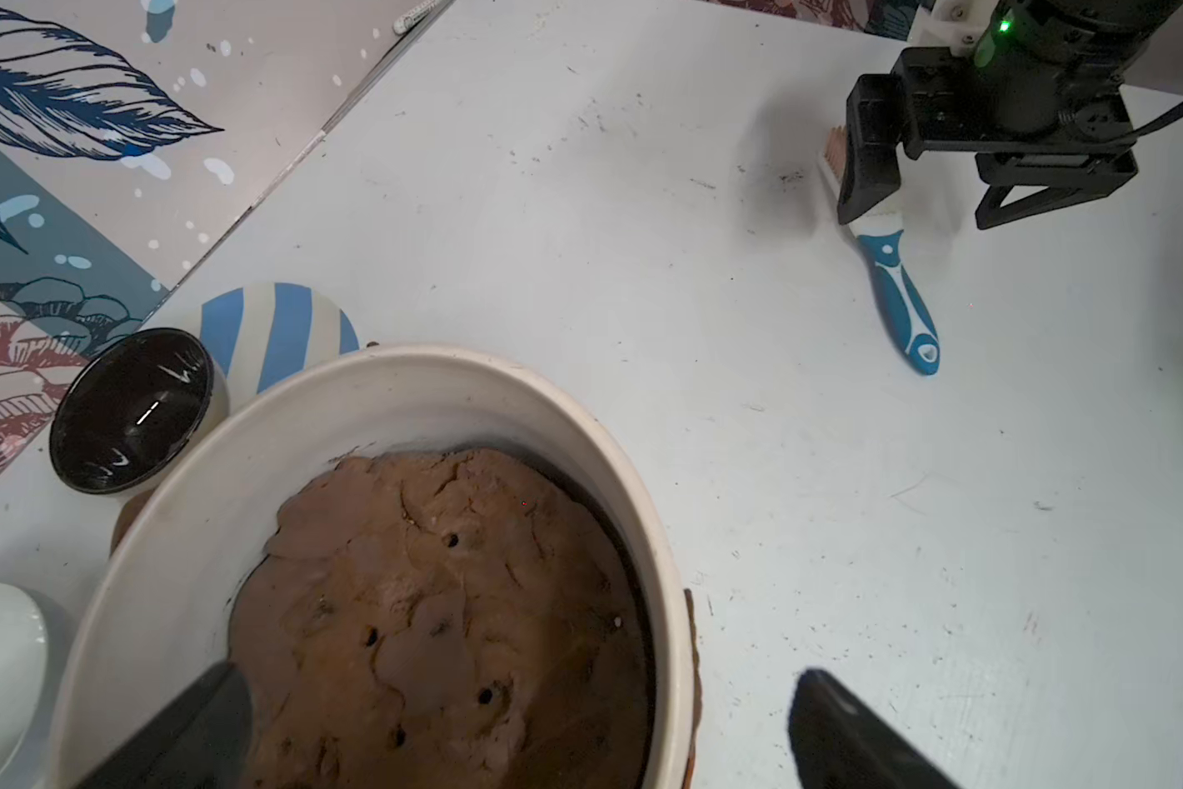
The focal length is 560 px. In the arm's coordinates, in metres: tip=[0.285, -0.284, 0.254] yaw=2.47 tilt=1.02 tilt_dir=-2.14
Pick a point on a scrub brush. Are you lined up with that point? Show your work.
Scrub brush: pixel (919, 347)
Spot straight below the gripper: (582, 714)
Offset right in the picture ≈ 0.218 m
Offset up in the picture ≈ 0.191 m
Picture right, in the arm's axes = (cos(yaw), sin(yaw)) = (cos(2.47), sin(2.47)) = (-0.783, 0.622)
Picture up, in the arm's axes = (-sin(yaw), cos(yaw)) = (-0.622, -0.783)
Move = offset right · picture right + offset up · picture up = 0.218 · (-0.783, 0.622) + 0.191 · (-0.622, -0.783) = (-0.289, -0.014) m
Goal = tip + move = (0.285, -0.284) + (-0.289, -0.014) = (-0.004, -0.298) m
Distance to move = √((-0.289)² + (-0.014)²) = 0.289 m
Lined up (within 0.02 m)? 0.289 ≥ 0.02, so no
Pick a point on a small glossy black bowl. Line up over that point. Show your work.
Small glossy black bowl: pixel (147, 398)
Spot straight below the gripper: (582, 714)
Offset right in the picture ≈ -0.308 m
Offset up in the picture ≈ 0.188 m
Picture right, in the arm's axes = (cos(yaw), sin(yaw)) = (cos(2.47), sin(2.47)) = (-0.783, 0.622)
Picture up, in the arm's axes = (-sin(yaw), cos(yaw)) = (-0.622, -0.783)
Move = offset right · picture right + offset up · picture up = -0.308 · (-0.783, 0.622) + 0.188 · (-0.622, -0.783) = (0.124, -0.339) m
Goal = tip + move = (0.285, -0.284) + (0.124, -0.339) = (0.409, -0.623) m
Distance to move = √(0.124² + (-0.339)²) = 0.361 m
Lined up already (within 0.02 m)? 0.361 ≥ 0.02, so no
